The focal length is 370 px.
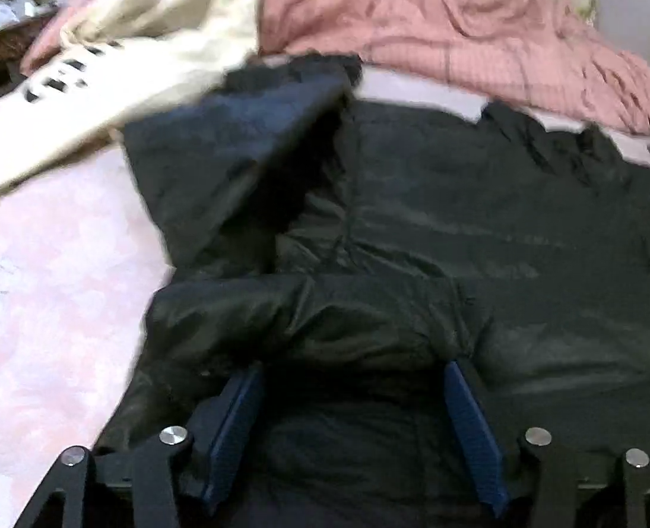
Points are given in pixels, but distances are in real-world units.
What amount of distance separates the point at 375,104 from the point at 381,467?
240mm

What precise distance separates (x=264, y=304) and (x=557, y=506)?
9.0cm

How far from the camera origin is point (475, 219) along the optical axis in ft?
0.580

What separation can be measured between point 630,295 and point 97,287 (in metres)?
0.274

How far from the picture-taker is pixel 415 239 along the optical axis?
0.167 meters

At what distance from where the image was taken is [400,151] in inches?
8.18

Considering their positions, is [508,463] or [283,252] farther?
[283,252]

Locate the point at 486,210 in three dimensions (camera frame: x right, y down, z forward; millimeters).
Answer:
(87, -30, 183)

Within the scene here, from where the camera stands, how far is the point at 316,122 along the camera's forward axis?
0.594 feet

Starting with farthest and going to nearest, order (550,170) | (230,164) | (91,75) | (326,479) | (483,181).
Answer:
1. (91,75)
2. (550,170)
3. (483,181)
4. (230,164)
5. (326,479)

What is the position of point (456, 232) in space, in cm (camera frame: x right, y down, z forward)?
(6.4, -1.6, 17.1)

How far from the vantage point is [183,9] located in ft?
1.319

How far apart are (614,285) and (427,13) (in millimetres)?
589

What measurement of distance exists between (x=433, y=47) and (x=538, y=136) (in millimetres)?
277

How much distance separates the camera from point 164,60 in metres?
0.348

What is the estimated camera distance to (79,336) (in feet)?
0.465

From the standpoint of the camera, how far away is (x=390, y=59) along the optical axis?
47.2 cm

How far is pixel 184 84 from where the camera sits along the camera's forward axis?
0.343 meters

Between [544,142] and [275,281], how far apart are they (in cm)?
28.2

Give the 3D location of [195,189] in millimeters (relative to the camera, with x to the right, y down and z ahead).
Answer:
(-57, -32, 149)

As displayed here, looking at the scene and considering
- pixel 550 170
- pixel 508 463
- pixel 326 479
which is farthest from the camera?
pixel 550 170

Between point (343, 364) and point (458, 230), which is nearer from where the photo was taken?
point (343, 364)

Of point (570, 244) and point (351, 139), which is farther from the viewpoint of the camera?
point (351, 139)
